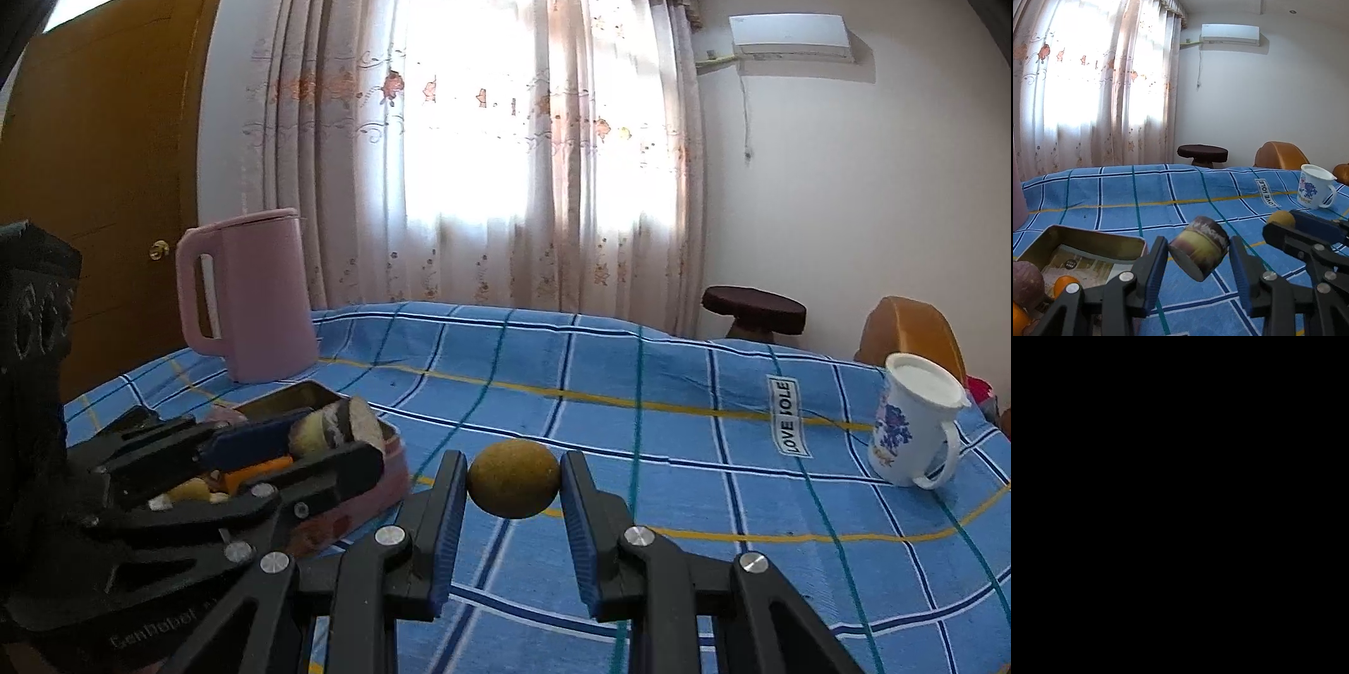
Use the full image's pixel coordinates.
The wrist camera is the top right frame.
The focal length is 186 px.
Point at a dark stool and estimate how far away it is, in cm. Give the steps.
Pixel: (1202, 153)
Edges: (1176, 151), (1227, 159)
Span in the image = √((1227 − 1176)² + (159 − 151)²) = 52 px
True span ≈ 59.4 cm
Distance from the camera = focal length × true span / span in the image = 186 × 59.4 / 52 = 212.5 cm
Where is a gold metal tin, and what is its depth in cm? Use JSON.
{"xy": [1094, 240], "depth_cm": 20.8}
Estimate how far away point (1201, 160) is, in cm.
212.0
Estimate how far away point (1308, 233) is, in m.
0.136
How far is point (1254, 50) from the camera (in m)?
1.906
